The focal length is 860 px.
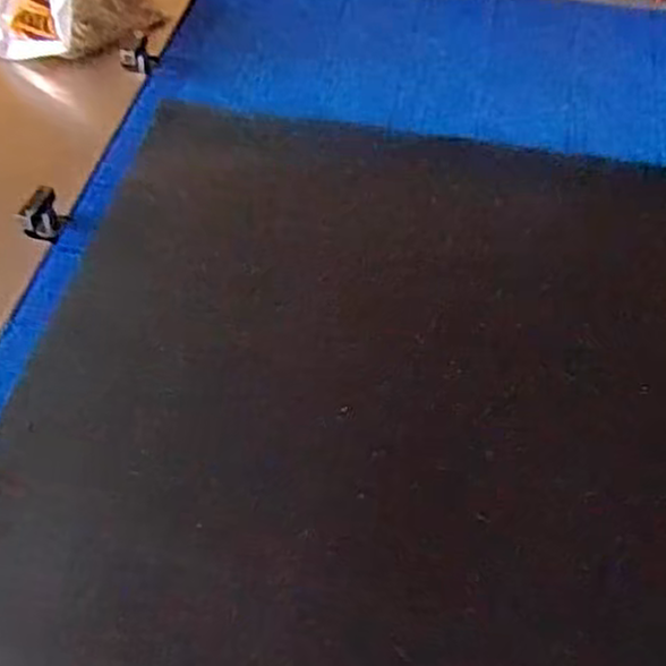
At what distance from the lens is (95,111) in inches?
42.10

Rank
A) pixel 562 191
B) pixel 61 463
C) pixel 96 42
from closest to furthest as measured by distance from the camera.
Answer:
pixel 61 463
pixel 562 191
pixel 96 42

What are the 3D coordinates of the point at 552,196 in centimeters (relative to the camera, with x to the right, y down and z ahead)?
(23.2, -14.5, 93.1)

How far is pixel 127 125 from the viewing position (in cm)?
97.0

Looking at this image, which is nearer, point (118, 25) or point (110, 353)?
point (110, 353)

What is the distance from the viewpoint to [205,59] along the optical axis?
3.477 feet

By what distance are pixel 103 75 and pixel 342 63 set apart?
0.998 feet

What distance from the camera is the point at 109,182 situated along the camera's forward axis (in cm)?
89.6

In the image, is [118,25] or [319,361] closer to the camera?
[319,361]

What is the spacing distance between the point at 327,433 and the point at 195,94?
44.5 cm

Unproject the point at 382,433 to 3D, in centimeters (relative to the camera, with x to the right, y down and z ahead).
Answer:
(5.0, 10.3, 88.4)

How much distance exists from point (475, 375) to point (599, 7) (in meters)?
0.577

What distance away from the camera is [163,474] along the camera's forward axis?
0.792m

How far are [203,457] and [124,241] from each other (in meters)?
0.228

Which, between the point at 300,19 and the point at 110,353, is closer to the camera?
the point at 110,353

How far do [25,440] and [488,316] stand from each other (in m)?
0.485

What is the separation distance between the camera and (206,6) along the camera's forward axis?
110.2cm

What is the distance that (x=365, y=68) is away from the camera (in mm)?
1090

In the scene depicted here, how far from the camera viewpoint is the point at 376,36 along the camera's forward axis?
3.669 ft

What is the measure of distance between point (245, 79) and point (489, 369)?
0.464 m

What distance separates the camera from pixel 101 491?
0.753 meters

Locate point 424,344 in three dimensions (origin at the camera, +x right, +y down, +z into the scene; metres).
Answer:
(0.094, 0.013, 0.899)

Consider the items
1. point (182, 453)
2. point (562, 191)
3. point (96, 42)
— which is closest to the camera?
point (182, 453)
